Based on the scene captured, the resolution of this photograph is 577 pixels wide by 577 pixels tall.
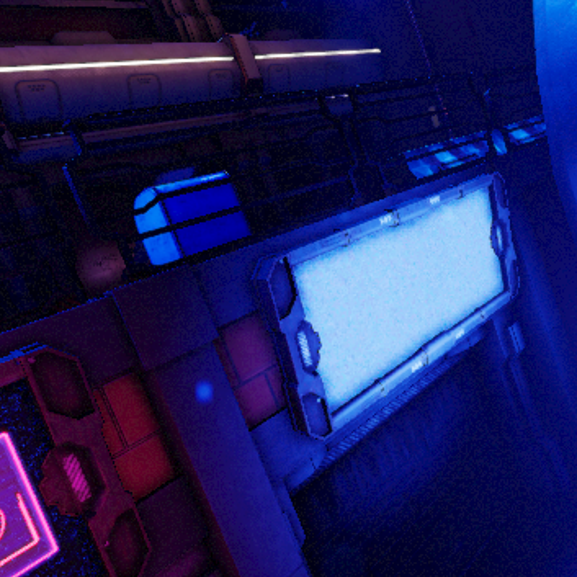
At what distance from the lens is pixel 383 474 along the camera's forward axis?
5.96 metres

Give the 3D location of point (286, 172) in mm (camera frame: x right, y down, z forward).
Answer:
(20, -2868, 13068)

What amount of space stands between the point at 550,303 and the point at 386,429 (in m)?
3.09

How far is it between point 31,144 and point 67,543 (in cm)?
739

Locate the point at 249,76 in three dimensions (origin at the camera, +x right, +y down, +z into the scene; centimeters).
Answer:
(-76, -442, 1108)

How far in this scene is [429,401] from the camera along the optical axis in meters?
6.60

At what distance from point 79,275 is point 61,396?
7.30m

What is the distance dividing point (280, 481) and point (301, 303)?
1.66m

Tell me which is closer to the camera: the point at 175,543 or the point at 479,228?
the point at 175,543

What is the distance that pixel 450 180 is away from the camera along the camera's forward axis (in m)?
6.10

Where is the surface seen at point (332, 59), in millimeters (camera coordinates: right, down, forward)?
(1131, -5571, 12741)

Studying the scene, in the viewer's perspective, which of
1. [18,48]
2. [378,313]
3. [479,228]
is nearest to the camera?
[378,313]

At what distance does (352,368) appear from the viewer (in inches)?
182

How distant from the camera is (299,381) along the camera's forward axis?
4.13m

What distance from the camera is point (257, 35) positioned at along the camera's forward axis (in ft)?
43.3

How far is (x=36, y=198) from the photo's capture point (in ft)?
30.3

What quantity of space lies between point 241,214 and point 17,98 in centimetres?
535

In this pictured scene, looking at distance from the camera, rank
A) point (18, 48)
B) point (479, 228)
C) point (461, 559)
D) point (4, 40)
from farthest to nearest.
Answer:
1. point (4, 40)
2. point (18, 48)
3. point (461, 559)
4. point (479, 228)

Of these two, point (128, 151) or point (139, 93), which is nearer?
point (139, 93)

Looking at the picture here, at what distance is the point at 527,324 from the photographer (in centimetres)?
711

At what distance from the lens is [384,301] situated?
4.89 metres

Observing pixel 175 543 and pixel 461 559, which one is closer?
pixel 175 543

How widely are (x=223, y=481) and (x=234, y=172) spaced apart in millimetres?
8842
